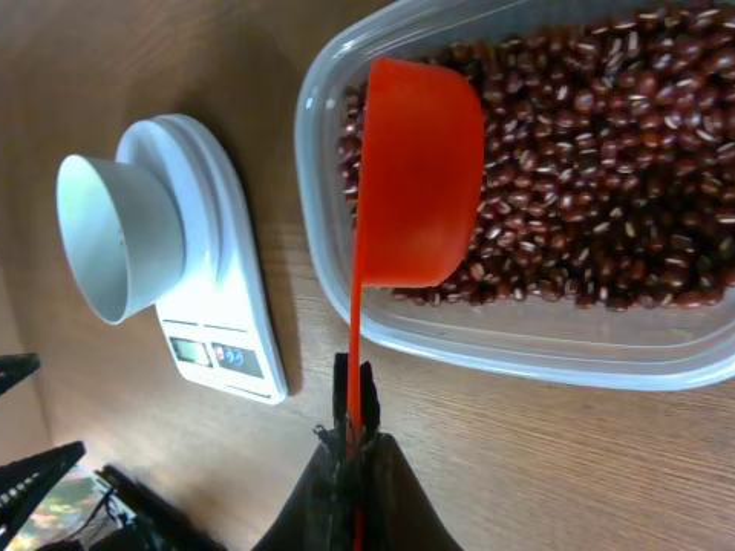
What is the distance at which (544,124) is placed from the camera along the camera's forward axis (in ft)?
0.53

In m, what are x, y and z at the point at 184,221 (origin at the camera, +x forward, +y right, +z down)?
(0.348, -0.128, -0.038)

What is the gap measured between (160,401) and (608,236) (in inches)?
21.06

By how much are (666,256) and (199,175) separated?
278 mm

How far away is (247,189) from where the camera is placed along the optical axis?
356 millimetres

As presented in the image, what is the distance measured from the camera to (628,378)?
0.13m

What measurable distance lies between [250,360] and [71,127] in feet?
1.30

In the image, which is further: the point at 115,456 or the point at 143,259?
the point at 115,456

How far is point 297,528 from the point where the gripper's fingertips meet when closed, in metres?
0.04

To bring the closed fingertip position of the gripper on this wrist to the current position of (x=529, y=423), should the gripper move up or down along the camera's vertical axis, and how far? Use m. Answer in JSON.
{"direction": "down", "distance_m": 0.038}

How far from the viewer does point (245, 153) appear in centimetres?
34.9

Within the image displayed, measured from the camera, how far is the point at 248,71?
328 millimetres

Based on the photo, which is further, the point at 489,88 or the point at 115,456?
the point at 115,456

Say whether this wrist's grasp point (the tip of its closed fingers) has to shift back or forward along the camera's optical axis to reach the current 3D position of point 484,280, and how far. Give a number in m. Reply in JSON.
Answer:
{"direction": "forward", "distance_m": 0.093}

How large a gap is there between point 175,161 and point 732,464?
1.126 feet

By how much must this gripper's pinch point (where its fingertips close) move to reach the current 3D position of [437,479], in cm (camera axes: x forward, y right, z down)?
(19.9, 4.2, 8.7)

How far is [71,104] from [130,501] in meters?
0.52

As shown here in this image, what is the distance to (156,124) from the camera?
0.35m

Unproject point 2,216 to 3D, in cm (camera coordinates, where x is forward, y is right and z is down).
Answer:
(88.1, -65.5, -10.6)

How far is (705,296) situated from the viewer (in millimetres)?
143

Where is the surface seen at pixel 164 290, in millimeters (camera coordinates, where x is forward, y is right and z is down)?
(350, -143, 10)

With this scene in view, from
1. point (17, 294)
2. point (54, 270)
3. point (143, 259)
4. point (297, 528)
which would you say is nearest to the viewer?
point (297, 528)

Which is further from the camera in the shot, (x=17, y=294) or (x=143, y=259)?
(x=17, y=294)

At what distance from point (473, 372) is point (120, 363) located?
530 mm

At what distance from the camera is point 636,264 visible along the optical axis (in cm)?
16.0

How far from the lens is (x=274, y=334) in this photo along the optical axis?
14.74 inches

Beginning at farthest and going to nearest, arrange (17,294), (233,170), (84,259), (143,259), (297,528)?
(17,294) → (84,259) → (233,170) → (143,259) → (297,528)
